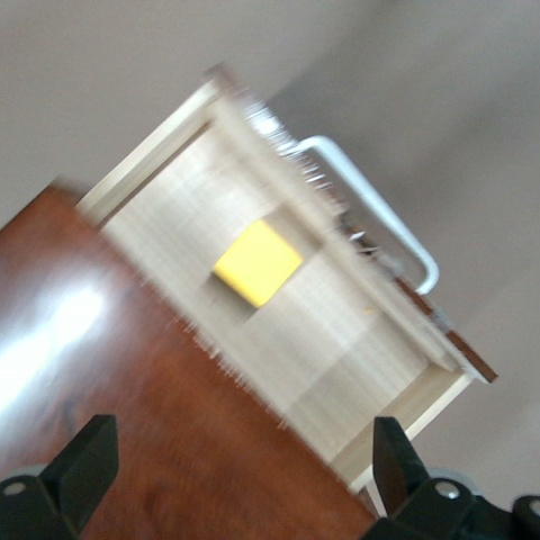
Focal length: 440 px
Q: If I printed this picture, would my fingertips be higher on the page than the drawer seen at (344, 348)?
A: No.
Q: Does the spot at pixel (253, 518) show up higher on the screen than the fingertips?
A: No.
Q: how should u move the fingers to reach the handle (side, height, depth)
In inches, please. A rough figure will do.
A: Right 2 in, then up 6 in, then forward 9 in.
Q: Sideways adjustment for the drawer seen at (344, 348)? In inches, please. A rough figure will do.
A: Right 3 in.
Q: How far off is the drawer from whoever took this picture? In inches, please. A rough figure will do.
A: 17 in.
